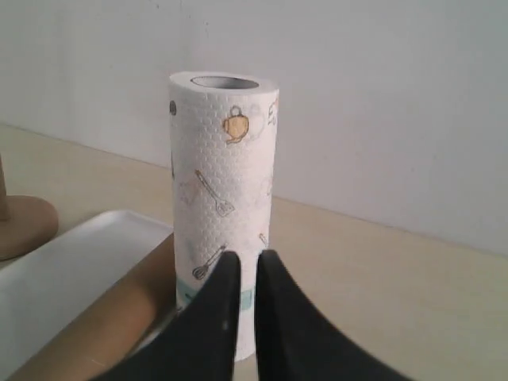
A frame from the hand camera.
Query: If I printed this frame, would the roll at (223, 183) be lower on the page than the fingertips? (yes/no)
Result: No.
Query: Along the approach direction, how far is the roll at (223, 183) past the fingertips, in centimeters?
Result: 15.9 centimeters ahead.
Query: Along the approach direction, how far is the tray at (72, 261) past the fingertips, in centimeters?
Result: 29.1 centimeters ahead.
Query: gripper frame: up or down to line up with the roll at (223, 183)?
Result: Shift down.
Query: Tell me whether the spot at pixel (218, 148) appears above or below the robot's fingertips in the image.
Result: The spot at pixel (218, 148) appears above the robot's fingertips in the image.
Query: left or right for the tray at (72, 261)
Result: Looks like left.
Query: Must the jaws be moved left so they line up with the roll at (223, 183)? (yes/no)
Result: Yes.
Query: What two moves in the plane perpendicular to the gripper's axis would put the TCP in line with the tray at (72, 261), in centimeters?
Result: Move 20.3 centimeters to the left and 18.1 centimeters down.
